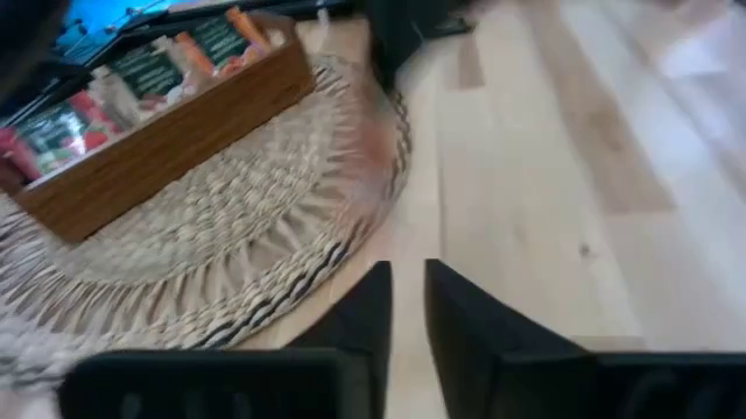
the wooden tray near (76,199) side relative to gripper (left/right) - left
the wooden tray depth along approach from the gripper tips - 15.0 cm
